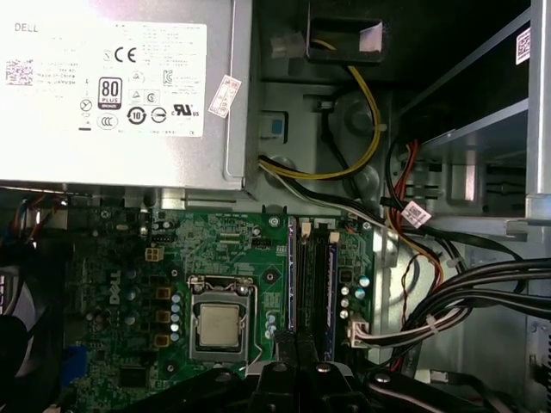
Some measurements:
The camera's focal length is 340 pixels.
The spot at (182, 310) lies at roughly 0.265 m from the camera.
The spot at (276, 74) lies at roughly 0.265 m from the camera.
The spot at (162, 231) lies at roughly 0.265 m from the camera.
